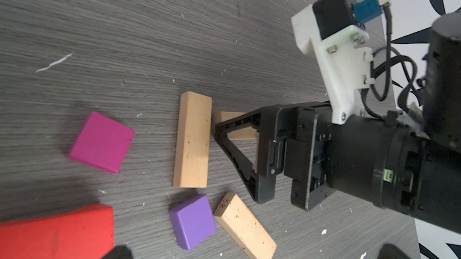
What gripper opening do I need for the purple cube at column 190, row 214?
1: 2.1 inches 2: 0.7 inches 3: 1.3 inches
3
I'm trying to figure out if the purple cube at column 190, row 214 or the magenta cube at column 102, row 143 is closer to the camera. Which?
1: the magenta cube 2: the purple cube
1
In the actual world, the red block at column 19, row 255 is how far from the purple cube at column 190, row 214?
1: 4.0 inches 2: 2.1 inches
1
